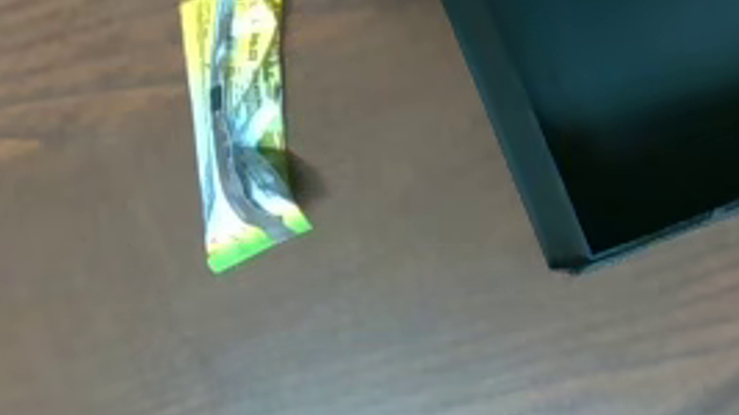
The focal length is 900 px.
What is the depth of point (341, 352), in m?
0.376
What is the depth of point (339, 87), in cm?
38.4
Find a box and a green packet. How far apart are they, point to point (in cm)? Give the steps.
Box: at (701, 76), depth ≈ 35.9 cm
Green packet: at (233, 4), depth ≈ 35.9 cm
Difference across the image ≈ 18.9 cm
Depth difference = 35.9 - 35.9 = 0.0 cm
Distance = √(difference across the image² + depth difference²) = √(18.9² + 0.0²) = 18.9 cm
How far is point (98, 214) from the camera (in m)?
0.397
